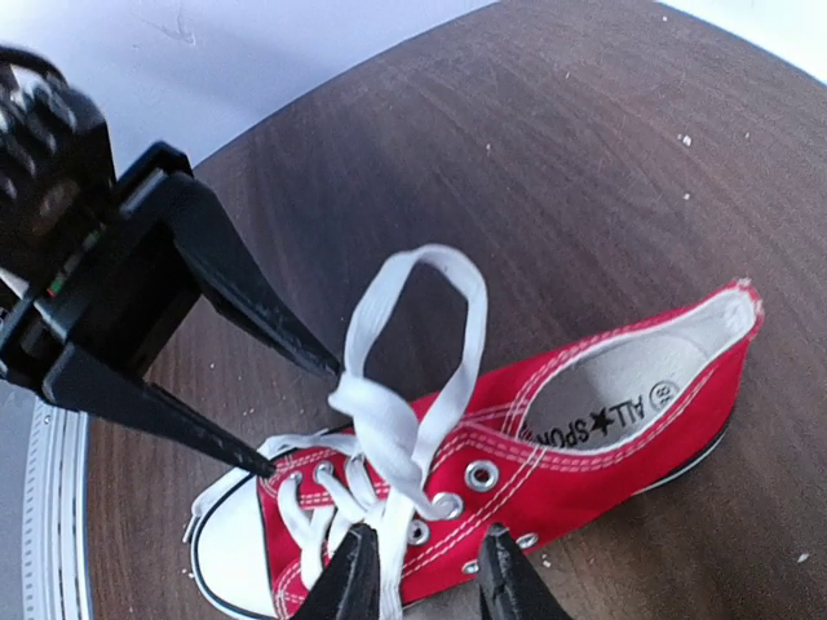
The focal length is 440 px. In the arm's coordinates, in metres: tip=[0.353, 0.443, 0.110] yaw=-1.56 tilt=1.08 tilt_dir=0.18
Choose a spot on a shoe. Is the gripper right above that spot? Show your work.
Shoe: pixel (533, 448)
Spot straight below the gripper: (469, 553)
Error right in the picture ≈ 0.024 m
Error up in the picture ≈ 0.028 m
Picture right, in the arm's axes = (cos(yaw), sin(yaw)) = (cos(-1.56), sin(-1.56)) = (0.011, -1.000)
Picture up, in the arm's axes = (-sin(yaw), cos(yaw)) = (1.000, 0.011)
Move = error right × picture right + error up × picture up = 0.024 × (0.011, -1.000) + 0.028 × (1.000, 0.011) = (0.028, -0.024) m
Goal = tip + move = (0.353, 0.443) + (0.028, -0.024) = (0.381, 0.419) m
Length of the move = √(0.028² + (-0.024)²) = 0.037 m
Lined up (within 0.02 m)? 0.037 ≥ 0.02, so no
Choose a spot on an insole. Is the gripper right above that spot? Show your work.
Insole: pixel (604, 399)
Spot straight below the gripper: (469, 553)
Error right in the picture ≈ 0.054 m
Error up in the picture ≈ 0.057 m
Picture right, in the arm's axes = (cos(yaw), sin(yaw)) = (cos(-1.56), sin(-1.56)) = (0.011, -1.000)
Picture up, in the arm's axes = (-sin(yaw), cos(yaw)) = (1.000, 0.011)
Move = error right × picture right + error up × picture up = 0.054 × (0.011, -1.000) + 0.057 × (1.000, 0.011) = (0.058, -0.053) m
Goal = tip + move = (0.353, 0.443) + (0.058, -0.053) = (0.411, 0.390) m
Length of the move = √(0.058² + (-0.053)²) = 0.079 m
Lined up (within 0.02 m)? 0.079 ≥ 0.02, so no
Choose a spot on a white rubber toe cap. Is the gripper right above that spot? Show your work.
White rubber toe cap: pixel (228, 545)
Spot straight below the gripper: (469, 553)
Error right in the picture ≈ -0.107 m
Error up in the picture ≈ 0.002 m
Picture right, in the arm's axes = (cos(yaw), sin(yaw)) = (cos(-1.56), sin(-1.56)) = (0.011, -1.000)
Picture up, in the arm's axes = (-sin(yaw), cos(yaw)) = (1.000, 0.011)
Move = error right × picture right + error up × picture up = -0.107 × (0.011, -1.000) + 0.002 × (1.000, 0.011) = (0.001, 0.107) m
Goal = tip + move = (0.353, 0.443) + (0.001, 0.107) = (0.354, 0.550) m
Length of the move = √(0.001² + 0.107²) = 0.107 m
Lined up (within 0.02 m)? 0.107 ≥ 0.02, so no
